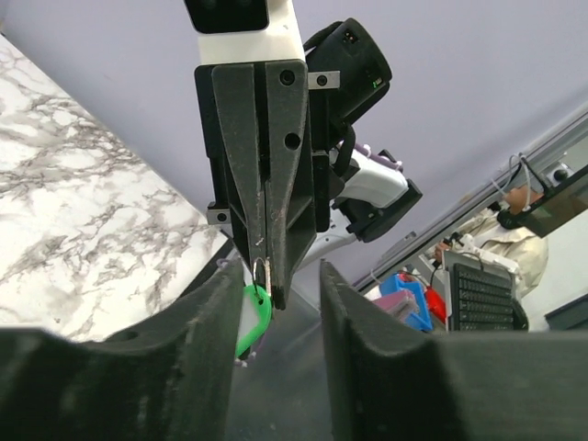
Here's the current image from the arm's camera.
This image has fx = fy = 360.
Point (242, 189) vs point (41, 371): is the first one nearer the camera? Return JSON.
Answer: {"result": false}
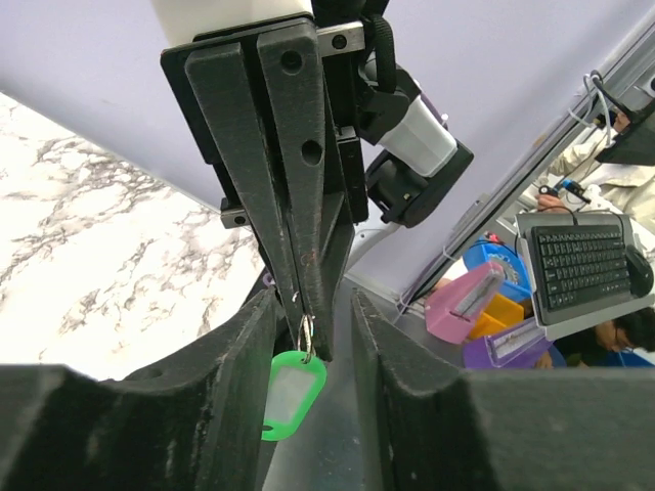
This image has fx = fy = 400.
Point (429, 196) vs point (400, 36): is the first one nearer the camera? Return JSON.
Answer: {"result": true}
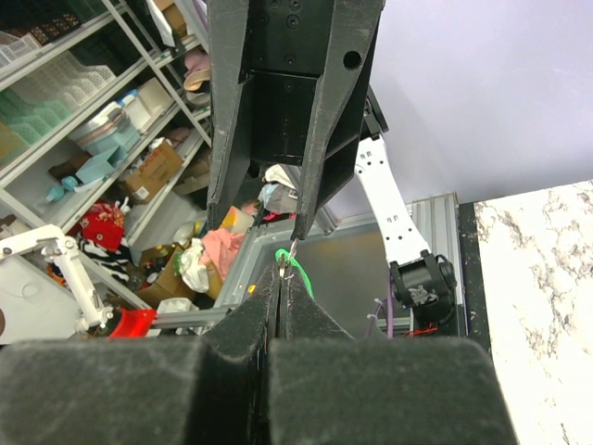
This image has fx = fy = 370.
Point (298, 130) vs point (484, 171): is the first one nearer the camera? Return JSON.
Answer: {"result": true}
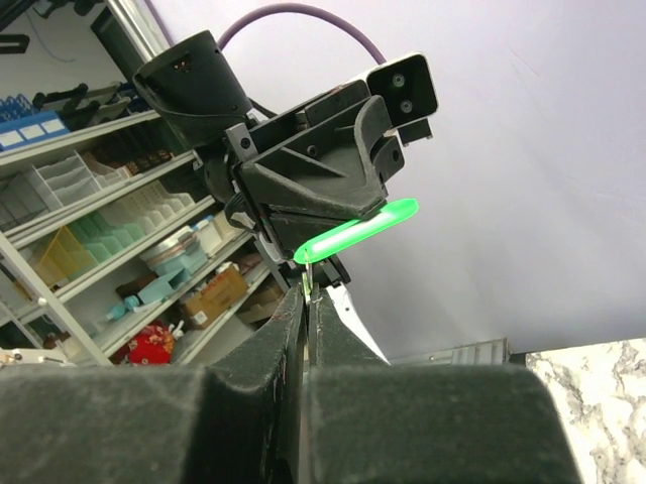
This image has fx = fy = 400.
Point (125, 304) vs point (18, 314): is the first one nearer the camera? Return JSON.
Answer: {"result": false}
